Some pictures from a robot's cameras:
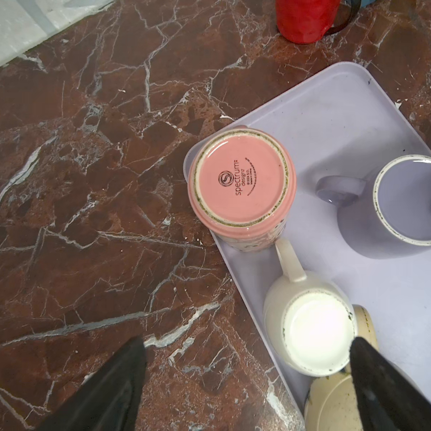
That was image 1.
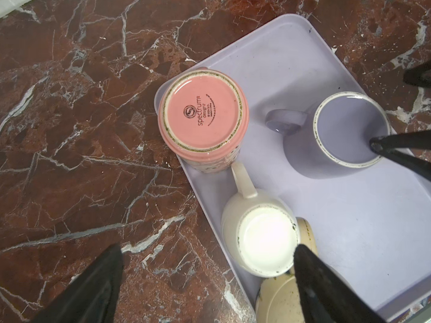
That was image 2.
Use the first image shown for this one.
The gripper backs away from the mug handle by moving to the left.
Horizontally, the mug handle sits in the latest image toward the right.
